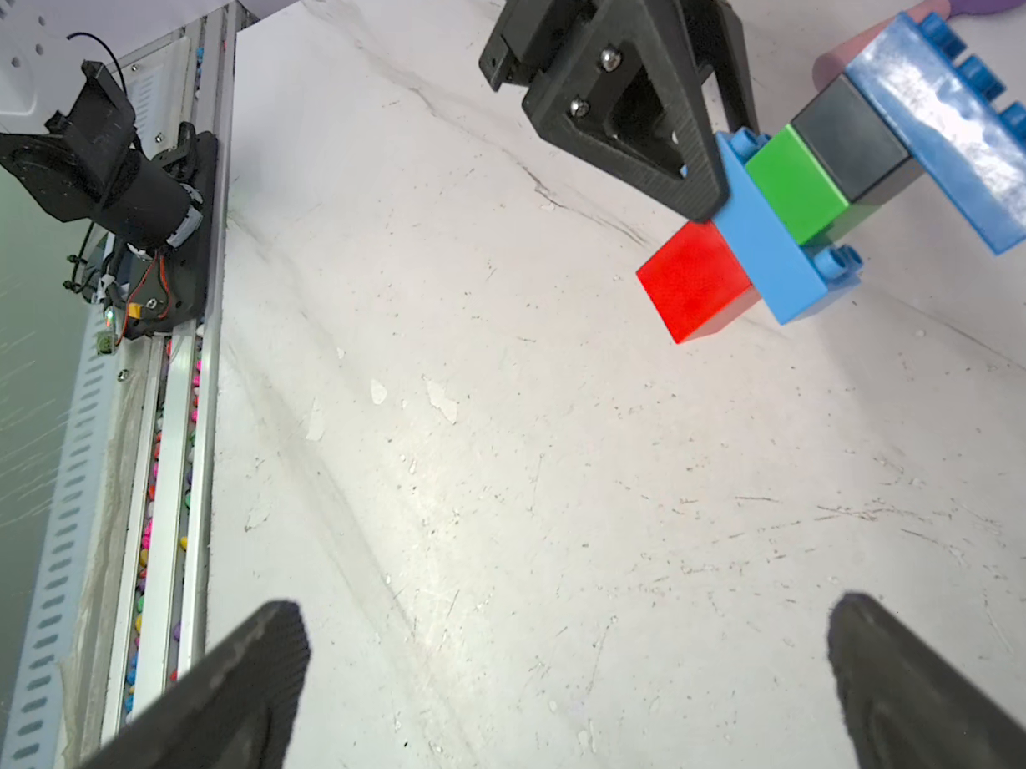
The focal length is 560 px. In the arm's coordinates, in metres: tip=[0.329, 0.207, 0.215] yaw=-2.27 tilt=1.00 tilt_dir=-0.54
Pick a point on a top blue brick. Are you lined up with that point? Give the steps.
Top blue brick: at (971, 144)
Going straight down, the gripper lands at: (660, 645)
Offset right in the image ≈ 0.105 m
Offset up in the image ≈ 0.108 m
Image right, in the arm's axes = (cos(yaw), sin(yaw)) = (cos(-2.27), sin(-2.27)) = (-0.644, -0.765)
Image up, in the arm's axes = (-sin(yaw), cos(yaw)) = (0.765, -0.644)
Move = offset right × image right + offset up × image up = 0.105 × (-0.644, -0.765) + 0.108 × (0.765, -0.644) = (0.015, -0.150) m
Target = tip + move = (0.329, 0.207) + (0.015, -0.150) = (0.344, 0.057) m
Length of the move = √(0.015² + (-0.150)²) = 0.151 m
Lined up (within 0.02 m)? 0.151 ≥ 0.02, so no
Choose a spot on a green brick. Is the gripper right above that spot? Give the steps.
Green brick: at (787, 172)
Going straight down, the gripper lands at: (660, 645)
Offset right in the image ≈ 0.064 m
Offset up in the image ≈ 0.124 m
Image right, in the arm's axes = (cos(yaw), sin(yaw)) = (cos(-2.27), sin(-2.27)) = (-0.644, -0.765)
Image up, in the arm's axes = (-sin(yaw), cos(yaw)) = (0.765, -0.644)
Move = offset right × image right + offset up × image up = 0.064 × (-0.644, -0.765) + 0.124 × (0.765, -0.644) = (0.054, -0.129) m
Target = tip + move = (0.329, 0.207) + (0.054, -0.129) = (0.383, 0.078) m
Length of the move = √(0.054² + (-0.129)²) = 0.140 m
Lined up (within 0.02 m)? 0.140 ≥ 0.02, so no
